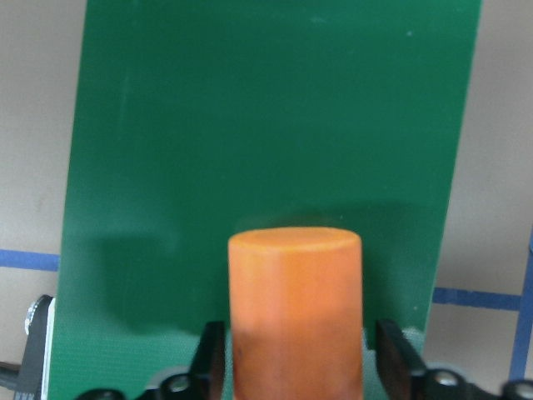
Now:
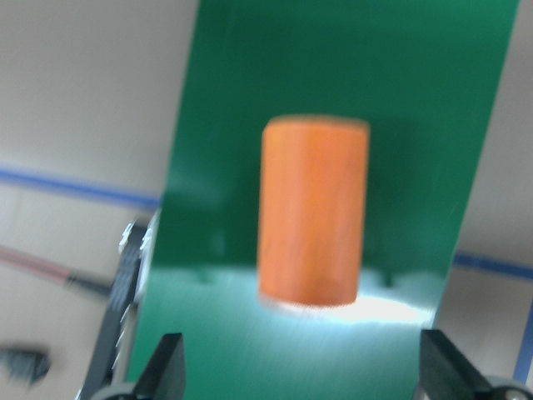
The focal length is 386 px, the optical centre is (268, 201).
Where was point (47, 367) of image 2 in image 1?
out of view
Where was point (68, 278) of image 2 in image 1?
out of view
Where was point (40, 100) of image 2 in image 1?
out of view
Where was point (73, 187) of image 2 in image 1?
out of view
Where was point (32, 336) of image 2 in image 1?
out of view
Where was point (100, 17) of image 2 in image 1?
out of view
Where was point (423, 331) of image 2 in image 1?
on the gripper
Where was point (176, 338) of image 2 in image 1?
on the gripper
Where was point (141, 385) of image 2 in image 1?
on the gripper
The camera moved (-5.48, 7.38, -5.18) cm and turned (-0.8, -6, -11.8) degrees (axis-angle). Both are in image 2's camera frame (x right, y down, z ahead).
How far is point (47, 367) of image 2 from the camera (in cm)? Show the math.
In image 1: out of view, so can't triangulate
Depth ≈ 31.9 cm
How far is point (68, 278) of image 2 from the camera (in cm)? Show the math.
In image 1: out of view, so can't triangulate
Depth ≈ 31.0 cm
